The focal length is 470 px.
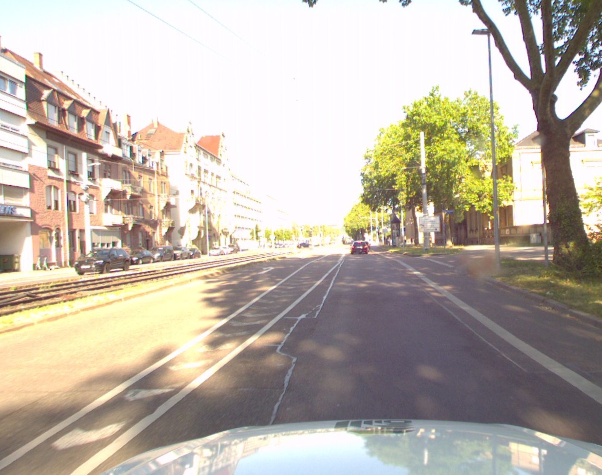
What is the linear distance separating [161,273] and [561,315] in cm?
2463

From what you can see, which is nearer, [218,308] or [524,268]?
[218,308]

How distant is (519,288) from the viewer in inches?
472

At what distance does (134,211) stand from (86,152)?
1078 centimetres

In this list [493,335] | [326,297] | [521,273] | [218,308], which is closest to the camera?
[493,335]

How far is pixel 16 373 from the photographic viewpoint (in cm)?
607

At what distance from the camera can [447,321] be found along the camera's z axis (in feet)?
28.0

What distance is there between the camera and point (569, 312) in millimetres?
8796

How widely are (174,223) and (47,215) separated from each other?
107 feet

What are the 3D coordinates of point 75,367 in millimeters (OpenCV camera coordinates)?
(-2690, 1580, 6225)

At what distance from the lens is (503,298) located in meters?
11.3

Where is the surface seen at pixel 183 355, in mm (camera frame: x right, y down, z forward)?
(-1513, 1567, 6640)

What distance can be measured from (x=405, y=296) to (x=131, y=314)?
21.1 feet

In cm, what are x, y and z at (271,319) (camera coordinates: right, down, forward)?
(-50, 159, 936)

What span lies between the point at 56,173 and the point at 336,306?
40.8m

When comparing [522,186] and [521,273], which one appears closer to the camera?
[521,273]

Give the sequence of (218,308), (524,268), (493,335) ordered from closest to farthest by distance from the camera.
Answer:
(493,335)
(218,308)
(524,268)

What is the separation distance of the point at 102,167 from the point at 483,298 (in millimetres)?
48882

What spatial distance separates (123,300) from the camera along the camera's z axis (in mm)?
12943

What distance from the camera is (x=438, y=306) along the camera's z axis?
404 inches

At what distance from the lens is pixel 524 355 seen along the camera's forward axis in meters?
5.91

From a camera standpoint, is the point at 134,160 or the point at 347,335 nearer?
the point at 347,335

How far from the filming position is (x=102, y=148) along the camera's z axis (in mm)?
50903
